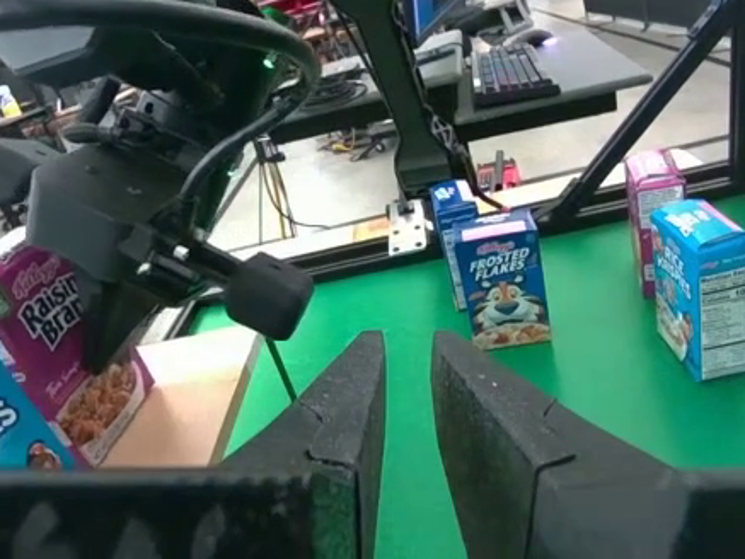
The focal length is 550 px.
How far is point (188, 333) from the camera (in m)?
0.72
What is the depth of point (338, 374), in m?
0.08
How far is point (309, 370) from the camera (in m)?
0.58
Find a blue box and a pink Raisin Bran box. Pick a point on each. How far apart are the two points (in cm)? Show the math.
Blue box: at (498, 259), depth: about 49.0 cm
Pink Raisin Bran box: at (9, 288), depth: about 28.3 cm
Gap in the image plane: about 30.5 cm
Depth gap = 49.0 - 28.3 = 20.7 cm
Total distance = sqrt(gap in the image plane^2 + depth gap^2) = sqrt(30.5^2 + 20.7^2) = 36.9 cm
